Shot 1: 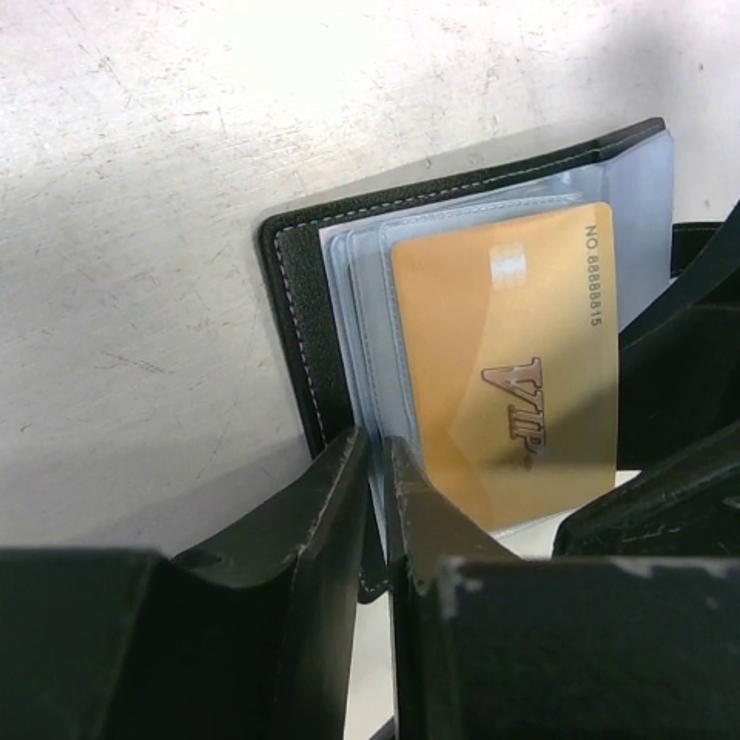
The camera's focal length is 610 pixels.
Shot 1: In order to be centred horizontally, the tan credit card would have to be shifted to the left.
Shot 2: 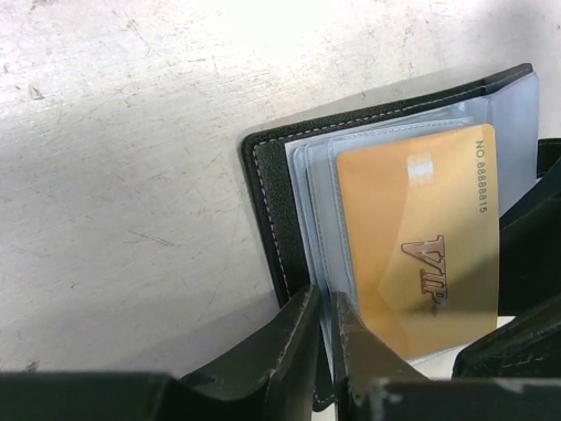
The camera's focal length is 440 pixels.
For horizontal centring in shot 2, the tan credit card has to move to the left.
